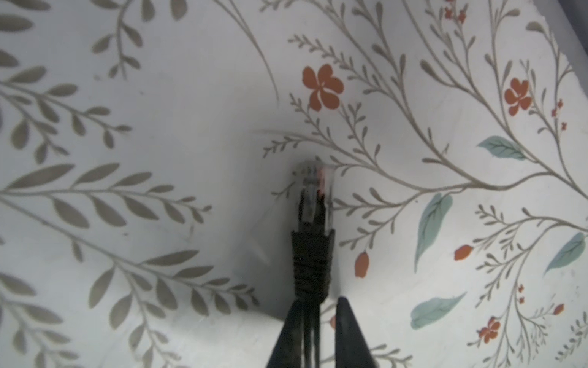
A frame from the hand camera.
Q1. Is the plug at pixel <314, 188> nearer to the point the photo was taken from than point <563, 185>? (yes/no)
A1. Yes.

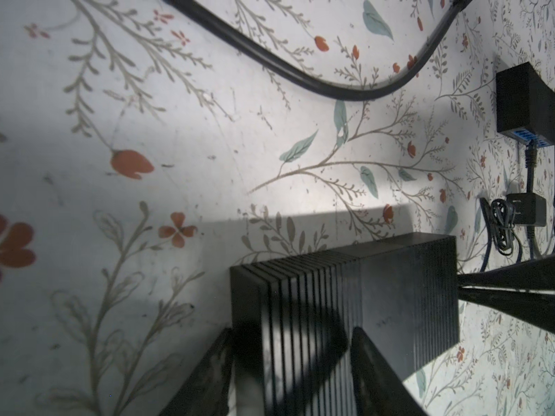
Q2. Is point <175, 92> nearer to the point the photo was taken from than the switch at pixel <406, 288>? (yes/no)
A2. Yes.

